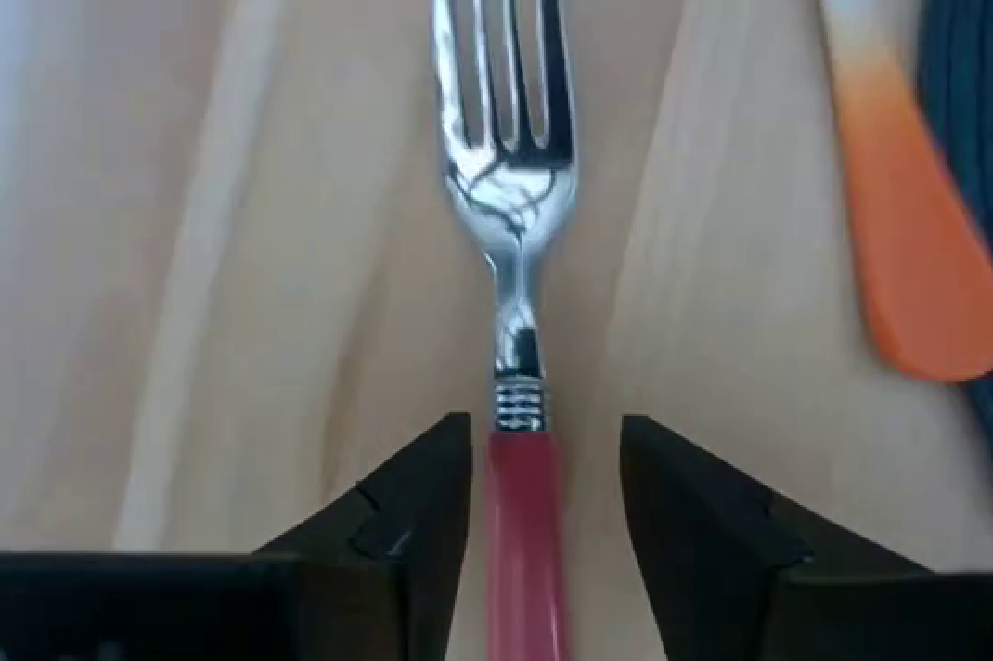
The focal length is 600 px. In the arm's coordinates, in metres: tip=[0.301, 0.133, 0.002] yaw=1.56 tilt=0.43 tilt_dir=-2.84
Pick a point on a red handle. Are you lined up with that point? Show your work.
Red handle: at (528, 537)
Spot straight below the gripper: (549, 439)
Error right in the image ≈ -0.004 m
Error up in the image ≈ -0.019 m
Image right, in the arm's axes = (cos(yaw), sin(yaw)) = (cos(1.56), sin(1.56)) = (0.011, 1.000)
Image up, in the arm's axes = (-sin(yaw), cos(yaw)) = (-1.000, 0.011)
Move = error right · image right + error up · image up = -0.004 · (0.011, 1.000) + (-0.019) · (-1.000, 0.011) = (0.019, -0.004) m
Target = tip + move = (0.301, 0.133) + (0.019, -0.004) = (0.320, 0.129) m
Distance to move = √(0.019² + (-0.004)²) = 0.019 m
Lined up (within 0.02 m)? 0.019 < 0.02, so yes
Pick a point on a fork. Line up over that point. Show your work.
Fork: at (516, 207)
Spot straight below the gripper: (549, 439)
Error right in the image ≈ -0.006 m
Error up in the image ≈ 0.047 m
Image right, in the arm's axes = (cos(yaw), sin(yaw)) = (cos(1.56), sin(1.56)) = (0.011, 1.000)
Image up, in the arm's axes = (-sin(yaw), cos(yaw)) = (-1.000, 0.011)
Move = error right · image right + error up · image up = -0.006 · (0.011, 1.000) + 0.047 · (-1.000, 0.011) = (-0.047, -0.005) m
Target = tip + move = (0.301, 0.133) + (-0.047, -0.005) = (0.254, 0.128) m
Distance to move = √((-0.047)² + (-0.005)²) = 0.047 m
Lined up before the move (within 0.02 m)? 0.047 ≥ 0.02, so no
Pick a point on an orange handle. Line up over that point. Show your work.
Orange handle: at (914, 240)
Spot straight below the gripper: (549, 439)
Error right in the image ≈ 0.071 m
Error up in the image ≈ 0.039 m
Image right, in the arm's axes = (cos(yaw), sin(yaw)) = (cos(1.56), sin(1.56)) = (0.011, 1.000)
Image up, in the arm's axes = (-sin(yaw), cos(yaw)) = (-1.000, 0.011)
Move = error right · image right + error up · image up = 0.071 · (0.011, 1.000) + 0.039 · (-1.000, 0.011) = (-0.038, 0.071) m
Target = tip + move = (0.301, 0.133) + (-0.038, 0.071) = (0.263, 0.204) m
Distance to move = √((-0.038)² + 0.071²) = 0.081 m
Lined up before the move (within 0.02 m)? 0.081 ≥ 0.02, so no
